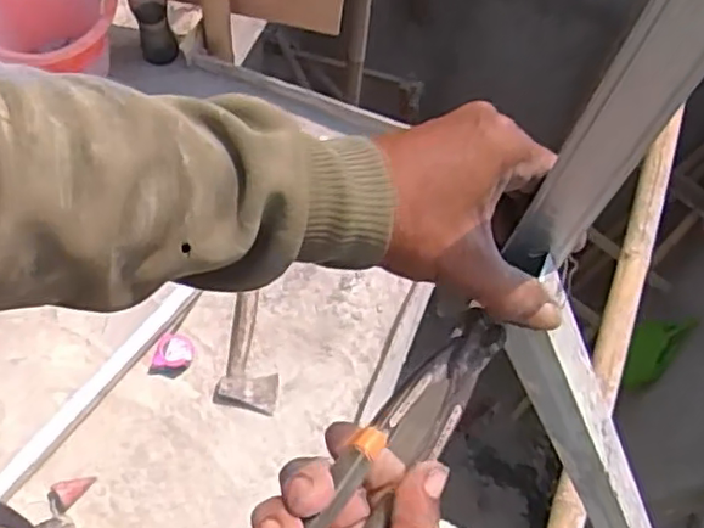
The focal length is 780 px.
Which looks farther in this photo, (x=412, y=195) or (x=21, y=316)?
(x=21, y=316)

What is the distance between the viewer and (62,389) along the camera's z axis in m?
1.35

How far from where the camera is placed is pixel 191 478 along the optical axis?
1.30 m

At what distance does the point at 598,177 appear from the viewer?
364 millimetres

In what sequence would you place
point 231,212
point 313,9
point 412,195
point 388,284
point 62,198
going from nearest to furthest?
point 62,198 < point 231,212 < point 412,195 < point 388,284 < point 313,9

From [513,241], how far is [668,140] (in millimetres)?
1478

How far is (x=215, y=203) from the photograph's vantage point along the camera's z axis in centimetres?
32.1

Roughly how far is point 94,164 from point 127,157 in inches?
0.52

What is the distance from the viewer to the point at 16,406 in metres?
1.32

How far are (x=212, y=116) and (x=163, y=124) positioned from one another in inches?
1.26

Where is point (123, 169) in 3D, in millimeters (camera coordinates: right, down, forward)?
(-88, -36, 296)

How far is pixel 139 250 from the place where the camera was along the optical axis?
0.32 metres

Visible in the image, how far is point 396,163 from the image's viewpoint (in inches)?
14.72

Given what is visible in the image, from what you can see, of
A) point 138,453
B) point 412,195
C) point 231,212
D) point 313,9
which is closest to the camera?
point 231,212

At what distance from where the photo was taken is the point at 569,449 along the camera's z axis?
20.86 inches

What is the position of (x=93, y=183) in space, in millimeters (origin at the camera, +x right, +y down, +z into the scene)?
(-98, -31, 289)

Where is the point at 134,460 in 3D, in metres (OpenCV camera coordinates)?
(-0.376, 0.339, 1.322)

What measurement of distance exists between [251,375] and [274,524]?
1075 millimetres

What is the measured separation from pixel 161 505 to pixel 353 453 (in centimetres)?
99.9

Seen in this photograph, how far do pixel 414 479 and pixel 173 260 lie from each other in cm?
16.0

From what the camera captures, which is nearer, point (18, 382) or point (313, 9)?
point (18, 382)

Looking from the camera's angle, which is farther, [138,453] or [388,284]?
[388,284]

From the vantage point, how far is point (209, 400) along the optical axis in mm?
1380
